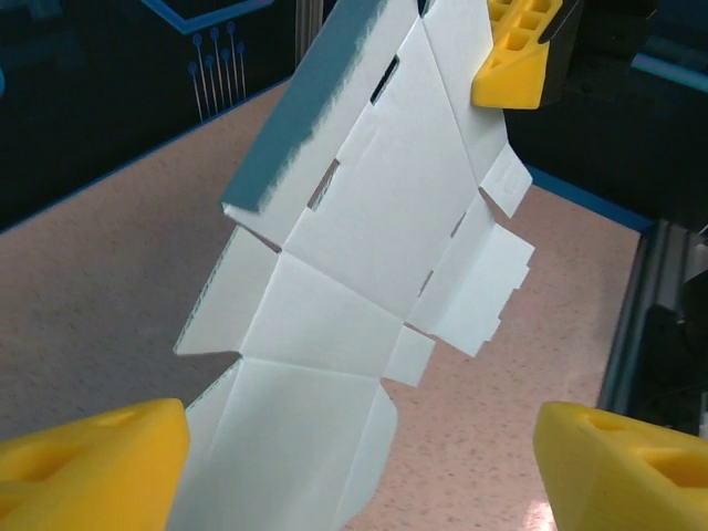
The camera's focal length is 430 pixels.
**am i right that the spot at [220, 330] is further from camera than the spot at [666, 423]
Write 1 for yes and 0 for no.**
0

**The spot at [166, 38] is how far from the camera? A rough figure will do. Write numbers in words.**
Six hundred twenty-five millimetres

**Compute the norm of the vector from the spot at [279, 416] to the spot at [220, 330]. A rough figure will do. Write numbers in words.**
Sixty-three millimetres

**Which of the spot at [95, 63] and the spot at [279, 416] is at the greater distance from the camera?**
The spot at [95, 63]

